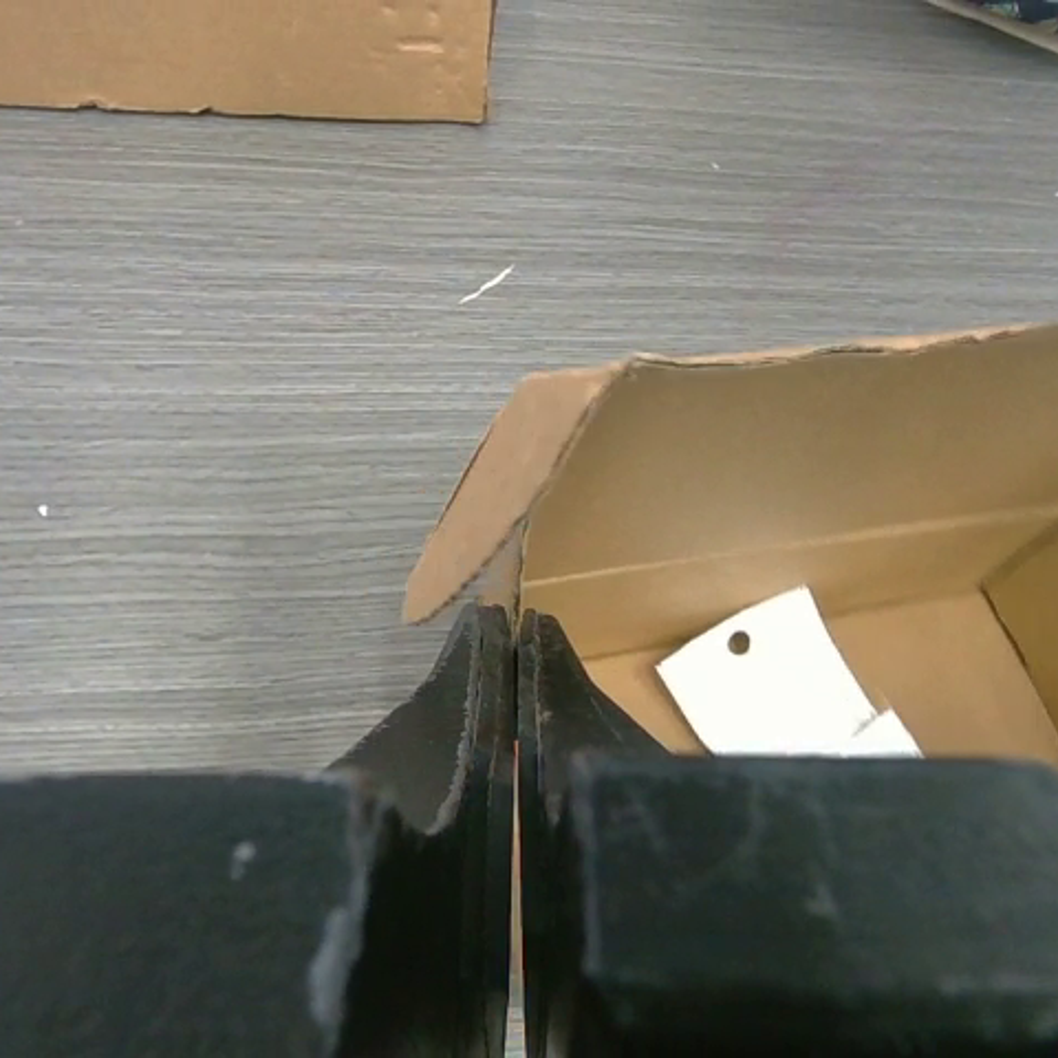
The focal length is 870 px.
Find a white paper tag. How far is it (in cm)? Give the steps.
Location: (763, 684)
Opposite edges: (697, 733), (840, 655)
Apparent size = sqrt((840 - 697)**2 + (733 - 655)**2) = 163 px
Physical size ~ 4.8 cm
Depth = focal length * physical size / apparent size = 870 * 4.8 / 163 = 25.6 cm
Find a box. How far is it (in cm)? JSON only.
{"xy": [964, 490], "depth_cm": 20.3}
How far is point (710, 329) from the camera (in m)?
0.310
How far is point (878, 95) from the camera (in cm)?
37.4
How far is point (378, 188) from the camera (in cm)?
31.2
